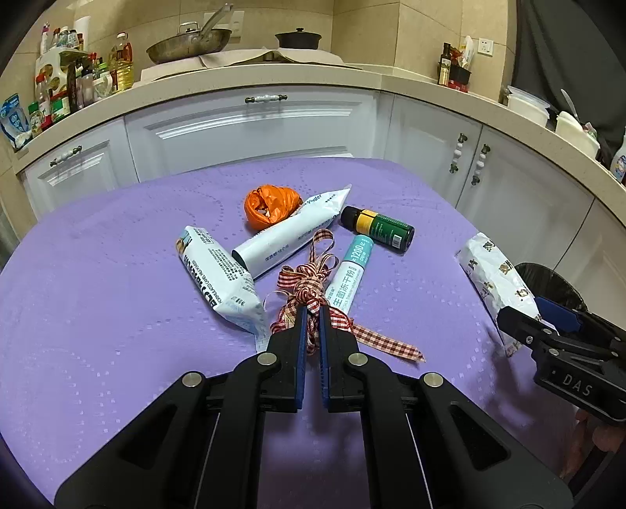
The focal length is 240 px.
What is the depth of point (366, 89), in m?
0.663
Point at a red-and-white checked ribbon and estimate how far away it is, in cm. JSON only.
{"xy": [303, 285], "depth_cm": 14.4}
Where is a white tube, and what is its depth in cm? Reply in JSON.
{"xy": [279, 241], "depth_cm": 18.2}
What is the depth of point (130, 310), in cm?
14.8
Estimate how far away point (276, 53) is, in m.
0.510
